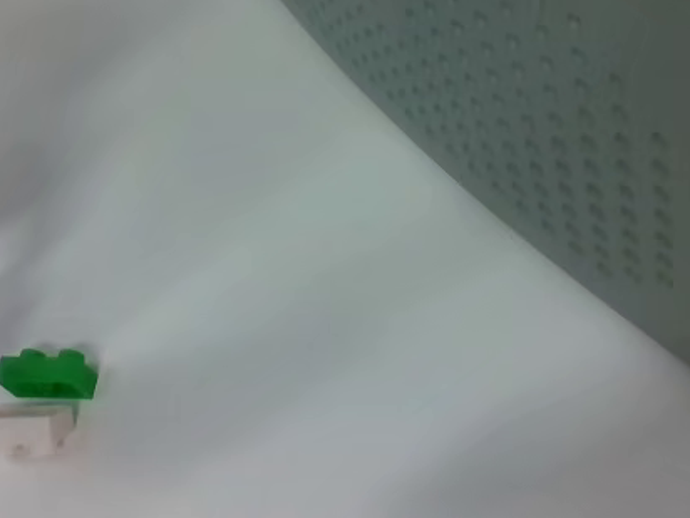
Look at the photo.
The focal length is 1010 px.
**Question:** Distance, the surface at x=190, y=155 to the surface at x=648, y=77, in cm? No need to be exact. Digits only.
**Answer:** 24

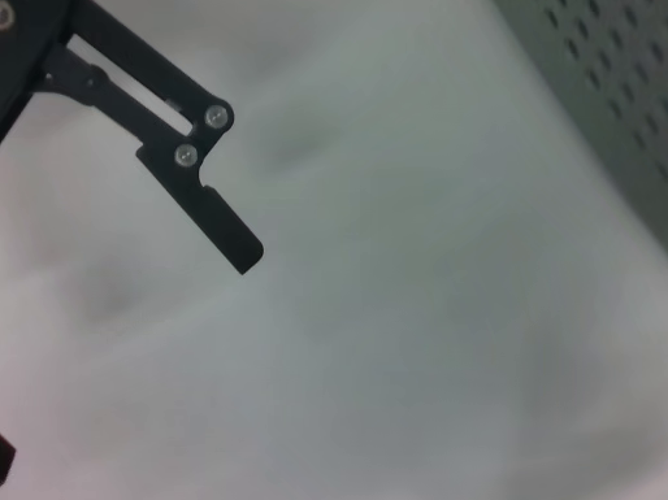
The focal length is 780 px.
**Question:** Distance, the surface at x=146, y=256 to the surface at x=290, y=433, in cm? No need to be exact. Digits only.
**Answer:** 7

